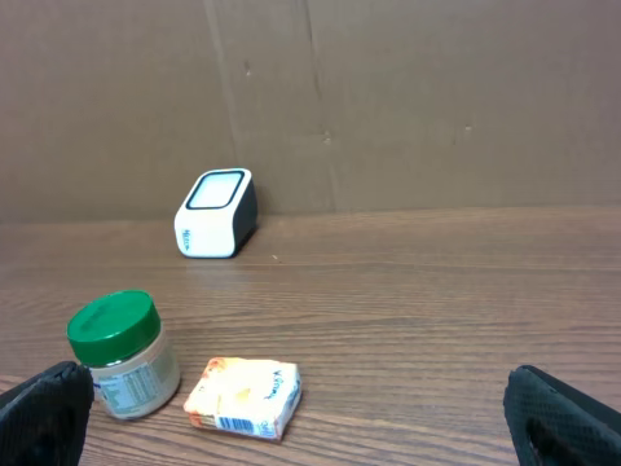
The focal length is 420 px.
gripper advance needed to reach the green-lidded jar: 17.2 cm
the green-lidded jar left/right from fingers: Left 13.8 cm
